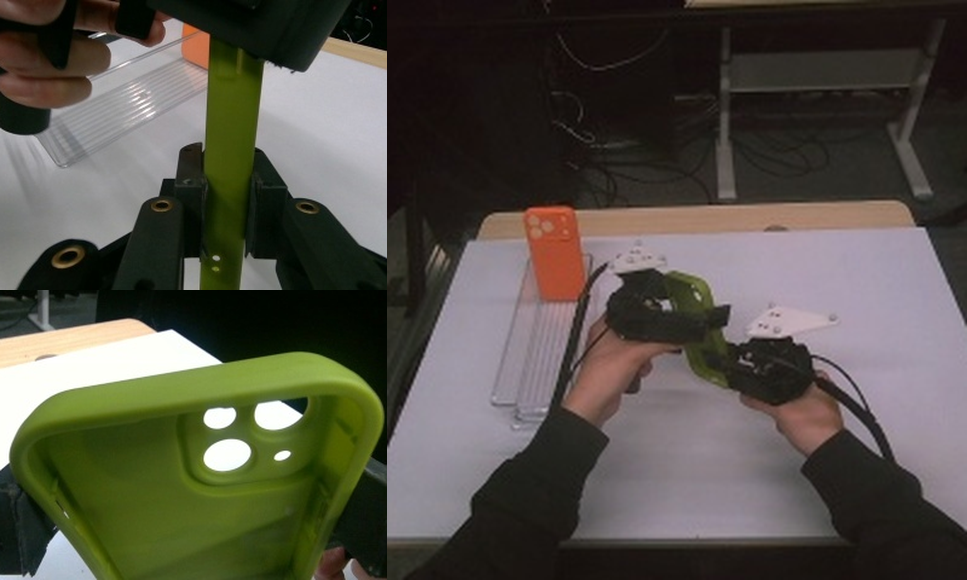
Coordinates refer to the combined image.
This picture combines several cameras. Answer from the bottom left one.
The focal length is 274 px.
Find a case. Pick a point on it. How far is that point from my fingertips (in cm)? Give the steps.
Where the fingertips would meet: at (185, 447), depth ≈ 11.4 cm
Case: at (160, 486), depth ≈ 7.8 cm
Forward = object depth - fingertip depth = 7.8 - 11.4 = -3.6 cm
Right of the fingertips ≈ -1.0 cm
Down from the fingertips ≈ 0.9 cm
Distance = √(forward² + right² + down²) = √((-3.6)² + (-1.0)² + 0.9²) = 3.8 cm
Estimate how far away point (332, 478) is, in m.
0.072
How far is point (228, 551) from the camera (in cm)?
9.7
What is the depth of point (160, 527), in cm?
8.9
